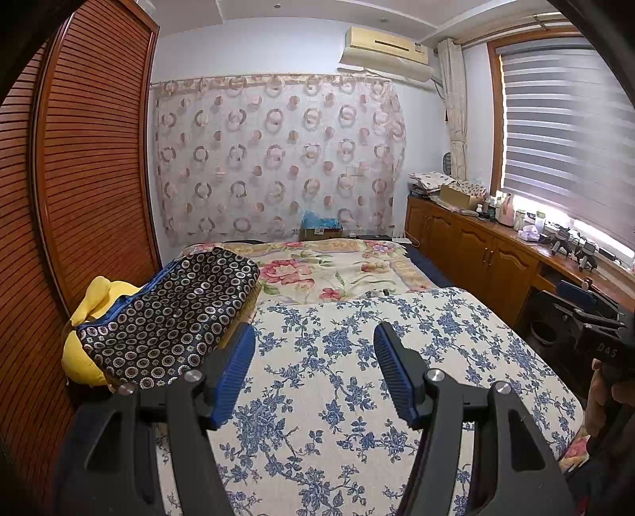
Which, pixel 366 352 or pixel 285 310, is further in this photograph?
pixel 285 310

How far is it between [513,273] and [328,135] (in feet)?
5.710

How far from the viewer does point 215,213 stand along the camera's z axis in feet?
6.381

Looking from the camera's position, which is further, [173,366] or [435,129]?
[435,129]

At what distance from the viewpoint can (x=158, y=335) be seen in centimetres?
26.1

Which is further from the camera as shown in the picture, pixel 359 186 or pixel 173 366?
pixel 359 186

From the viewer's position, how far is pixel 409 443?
0.675 ft

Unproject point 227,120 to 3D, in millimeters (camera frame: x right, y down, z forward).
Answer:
(-714, -1167, 1641)

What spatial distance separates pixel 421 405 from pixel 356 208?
85.78 inches

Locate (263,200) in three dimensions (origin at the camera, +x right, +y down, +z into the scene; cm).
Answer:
(-43.9, -54.1, 199.2)

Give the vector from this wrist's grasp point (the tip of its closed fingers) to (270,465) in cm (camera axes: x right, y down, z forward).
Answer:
(-4.8, 18.5, 6.4)

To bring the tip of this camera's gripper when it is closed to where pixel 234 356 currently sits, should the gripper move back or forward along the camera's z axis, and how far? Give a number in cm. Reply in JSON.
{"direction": "back", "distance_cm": 4.2}

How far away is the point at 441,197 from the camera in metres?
1.750

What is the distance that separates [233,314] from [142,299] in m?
0.153

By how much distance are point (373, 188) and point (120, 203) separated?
1941mm

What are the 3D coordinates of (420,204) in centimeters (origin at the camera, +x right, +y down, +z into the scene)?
(96.5, -54.3, 202.5)

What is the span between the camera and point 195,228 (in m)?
1.956

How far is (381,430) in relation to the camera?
0.237m

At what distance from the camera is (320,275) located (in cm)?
115.3

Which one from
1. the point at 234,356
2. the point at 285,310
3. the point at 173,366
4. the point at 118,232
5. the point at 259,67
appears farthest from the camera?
the point at 259,67

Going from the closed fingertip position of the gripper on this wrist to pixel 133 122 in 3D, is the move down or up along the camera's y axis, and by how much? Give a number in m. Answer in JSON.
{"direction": "up", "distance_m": 0.693}

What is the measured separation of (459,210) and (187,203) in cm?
221.2

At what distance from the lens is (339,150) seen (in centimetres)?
192.7

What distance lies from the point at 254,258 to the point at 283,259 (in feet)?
0.528

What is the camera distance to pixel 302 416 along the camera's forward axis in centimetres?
26.2

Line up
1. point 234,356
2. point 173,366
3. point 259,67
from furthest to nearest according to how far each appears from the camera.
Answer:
point 259,67 > point 173,366 > point 234,356

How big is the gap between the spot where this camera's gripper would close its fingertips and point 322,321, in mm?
321
